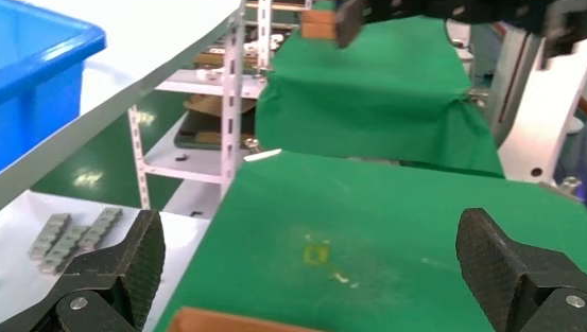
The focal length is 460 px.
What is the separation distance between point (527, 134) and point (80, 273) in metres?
1.96

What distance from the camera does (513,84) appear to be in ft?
5.78

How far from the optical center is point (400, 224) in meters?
0.72

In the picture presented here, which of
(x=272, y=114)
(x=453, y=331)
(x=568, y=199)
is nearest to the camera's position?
(x=453, y=331)

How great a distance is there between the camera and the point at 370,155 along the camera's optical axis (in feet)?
4.71

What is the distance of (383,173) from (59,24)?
2.109 ft

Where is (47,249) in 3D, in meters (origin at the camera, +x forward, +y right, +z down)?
(0.747, -0.411, 0.140)

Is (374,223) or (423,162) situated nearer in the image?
(374,223)

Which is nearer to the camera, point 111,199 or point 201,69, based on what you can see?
point 201,69

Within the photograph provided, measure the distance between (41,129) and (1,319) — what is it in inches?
19.27

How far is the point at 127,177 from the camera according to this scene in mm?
2243

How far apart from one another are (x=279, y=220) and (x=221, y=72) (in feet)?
3.30

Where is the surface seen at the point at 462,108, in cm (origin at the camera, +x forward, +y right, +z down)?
(133.3, 47.6, -16.0)

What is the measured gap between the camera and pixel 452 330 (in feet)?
1.80

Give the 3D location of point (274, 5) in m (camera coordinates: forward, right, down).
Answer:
(2.468, -0.102, -0.837)

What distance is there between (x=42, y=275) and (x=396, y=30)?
1.58m

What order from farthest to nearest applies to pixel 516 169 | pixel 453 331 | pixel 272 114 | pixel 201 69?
pixel 516 169
pixel 201 69
pixel 272 114
pixel 453 331

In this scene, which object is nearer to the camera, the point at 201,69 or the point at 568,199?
the point at 568,199

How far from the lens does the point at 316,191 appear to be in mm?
787

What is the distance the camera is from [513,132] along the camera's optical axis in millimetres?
1818

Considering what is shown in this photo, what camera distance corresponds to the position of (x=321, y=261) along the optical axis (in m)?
0.63

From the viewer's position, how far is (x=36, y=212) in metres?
0.86

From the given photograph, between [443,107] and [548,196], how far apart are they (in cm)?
54.8
